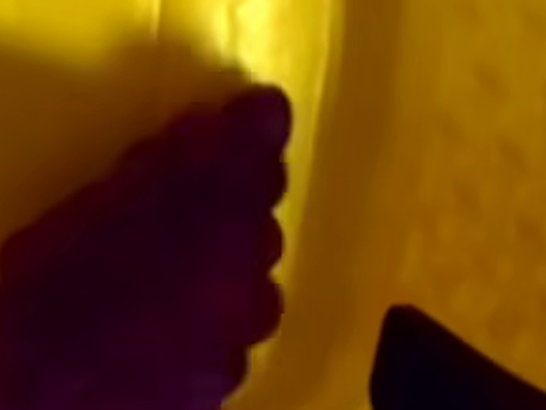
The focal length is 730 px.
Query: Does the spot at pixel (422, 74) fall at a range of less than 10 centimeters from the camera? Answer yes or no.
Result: no
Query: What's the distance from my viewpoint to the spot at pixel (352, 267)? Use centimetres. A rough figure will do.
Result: That's 20 centimeters.
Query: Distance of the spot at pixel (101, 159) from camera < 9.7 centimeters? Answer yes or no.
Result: no
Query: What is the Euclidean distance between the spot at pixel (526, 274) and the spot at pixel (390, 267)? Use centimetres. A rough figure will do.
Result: Roughly 4 centimeters in a straight line.
